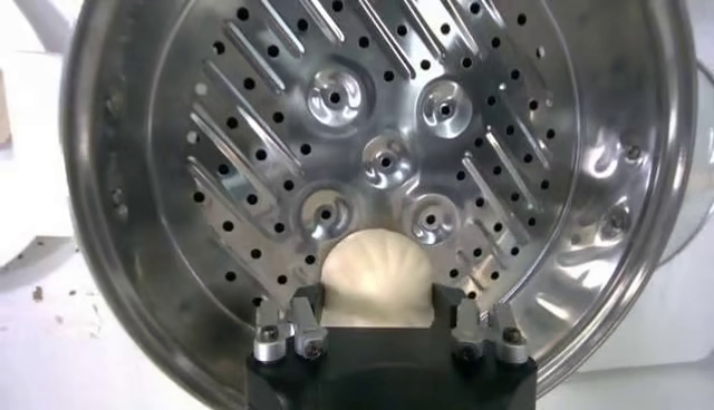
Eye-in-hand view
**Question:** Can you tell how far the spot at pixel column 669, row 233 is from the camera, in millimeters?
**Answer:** Looks like 198 millimeters.

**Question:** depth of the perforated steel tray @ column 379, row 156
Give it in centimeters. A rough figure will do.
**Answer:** About 23 centimeters from the camera.

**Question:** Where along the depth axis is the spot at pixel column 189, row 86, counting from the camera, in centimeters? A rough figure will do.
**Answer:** Approximately 20 centimeters.

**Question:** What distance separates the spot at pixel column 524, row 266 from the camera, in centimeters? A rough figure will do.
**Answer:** Around 27 centimeters.

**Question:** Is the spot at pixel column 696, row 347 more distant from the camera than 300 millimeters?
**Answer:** Yes

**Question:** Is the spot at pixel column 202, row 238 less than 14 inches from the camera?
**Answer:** Yes

